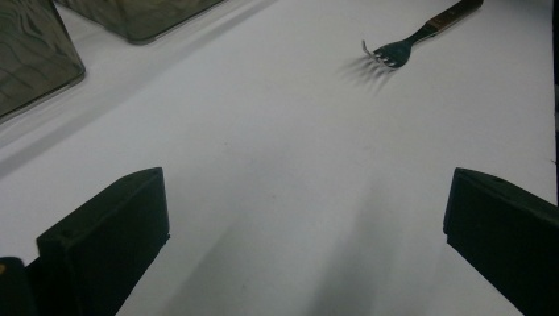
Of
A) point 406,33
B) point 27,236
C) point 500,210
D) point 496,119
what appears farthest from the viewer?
point 406,33

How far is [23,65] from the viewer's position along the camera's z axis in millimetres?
140

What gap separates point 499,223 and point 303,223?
0.077 metres

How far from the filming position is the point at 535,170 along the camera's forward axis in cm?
16.9

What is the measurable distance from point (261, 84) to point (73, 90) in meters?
0.110

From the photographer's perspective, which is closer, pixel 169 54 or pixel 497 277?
pixel 497 277

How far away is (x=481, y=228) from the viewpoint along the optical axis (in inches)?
2.90

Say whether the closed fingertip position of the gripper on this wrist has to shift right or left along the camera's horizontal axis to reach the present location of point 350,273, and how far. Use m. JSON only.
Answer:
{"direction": "right", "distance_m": 0.020}

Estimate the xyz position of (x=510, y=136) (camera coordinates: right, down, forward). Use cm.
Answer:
(15.0, -1.4, 18.4)

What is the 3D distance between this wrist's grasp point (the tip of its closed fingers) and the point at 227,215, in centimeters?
4.1

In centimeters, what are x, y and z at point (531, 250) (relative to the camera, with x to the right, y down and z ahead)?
(5.5, 2.0, 6.2)

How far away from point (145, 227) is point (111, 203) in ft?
0.041

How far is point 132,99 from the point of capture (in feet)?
0.543

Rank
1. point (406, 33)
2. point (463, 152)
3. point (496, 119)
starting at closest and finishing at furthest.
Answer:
1. point (463, 152)
2. point (496, 119)
3. point (406, 33)

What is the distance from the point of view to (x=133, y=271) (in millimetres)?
70

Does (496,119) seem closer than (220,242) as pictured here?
No

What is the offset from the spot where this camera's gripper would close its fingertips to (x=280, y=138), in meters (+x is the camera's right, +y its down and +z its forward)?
(-0.009, -0.018, 0.047)

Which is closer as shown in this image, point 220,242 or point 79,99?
point 220,242

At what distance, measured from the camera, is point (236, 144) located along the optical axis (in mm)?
154

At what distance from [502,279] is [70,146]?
0.178 m

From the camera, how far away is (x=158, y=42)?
0.654 feet

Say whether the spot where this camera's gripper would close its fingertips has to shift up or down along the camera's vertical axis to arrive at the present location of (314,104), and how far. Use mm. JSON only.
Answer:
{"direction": "up", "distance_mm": 41}

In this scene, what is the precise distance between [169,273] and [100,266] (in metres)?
0.059

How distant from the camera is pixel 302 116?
0.173 metres

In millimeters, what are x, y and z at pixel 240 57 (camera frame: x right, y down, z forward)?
(-27, -71, 200)

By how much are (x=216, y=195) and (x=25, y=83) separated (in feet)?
0.376

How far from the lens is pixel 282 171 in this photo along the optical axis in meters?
0.147
